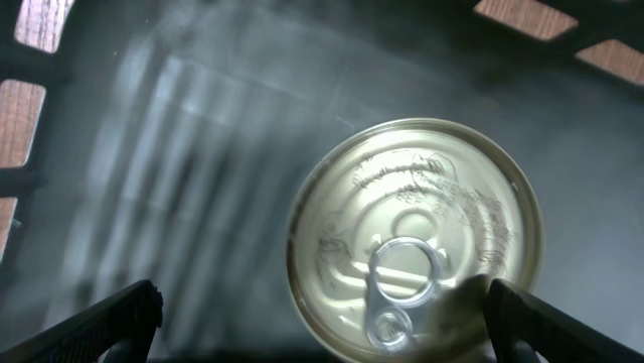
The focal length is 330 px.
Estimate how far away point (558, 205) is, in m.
0.133
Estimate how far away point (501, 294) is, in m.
0.087
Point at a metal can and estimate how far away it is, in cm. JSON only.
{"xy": [417, 216], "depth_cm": 12.0}
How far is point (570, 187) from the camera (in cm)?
13.3
